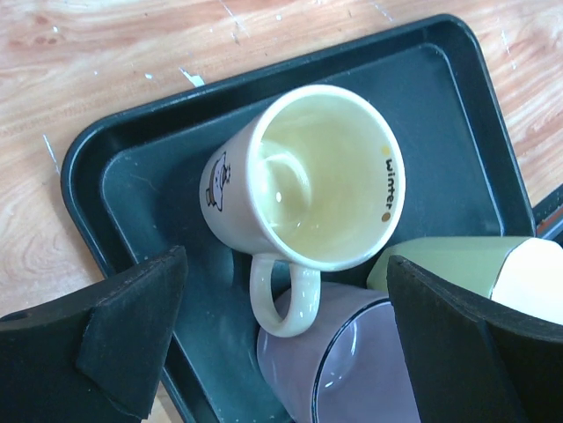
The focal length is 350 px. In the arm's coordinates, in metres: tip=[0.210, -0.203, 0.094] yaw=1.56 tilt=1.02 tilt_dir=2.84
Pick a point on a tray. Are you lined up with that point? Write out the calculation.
Tray: at (132, 169)
Where the gripper would land, going straight down: (285, 257)
Gap right in the picture ≈ -0.064 m
Gap up in the picture ≈ 0.046 m
Picture right, in the arm's axes = (cos(yaw), sin(yaw)) = (cos(1.56), sin(1.56)) = (0.011, 1.000)
Picture up, in the arm's axes = (-sin(yaw), cos(yaw)) = (-1.000, 0.011)
Move = gap right × picture right + gap up × picture up = -0.064 × (0.011, 1.000) + 0.046 × (-1.000, 0.011) = (-0.047, -0.063) m
Goal = tip + move = (0.210, -0.203) + (-0.047, -0.063) = (0.163, -0.266) m
Distance to move = √((-0.047)² + (-0.063)²) = 0.079 m
Lined up (within 0.02 m)? 0.079 ≥ 0.02, so no
